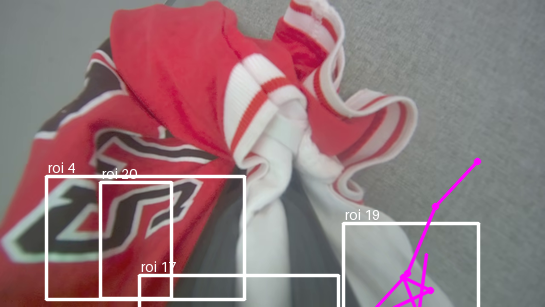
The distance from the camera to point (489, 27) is 9.2 cm.
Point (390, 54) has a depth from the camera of 9.7 cm.
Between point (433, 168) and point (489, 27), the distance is 7.4 cm.
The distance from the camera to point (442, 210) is 8.9 cm.
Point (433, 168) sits 9.1 cm from the camera.
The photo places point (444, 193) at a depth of 8.9 cm.
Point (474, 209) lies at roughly 8.7 cm from the camera.
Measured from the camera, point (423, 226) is 8.9 cm away.
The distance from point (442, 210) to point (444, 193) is 0.8 cm.
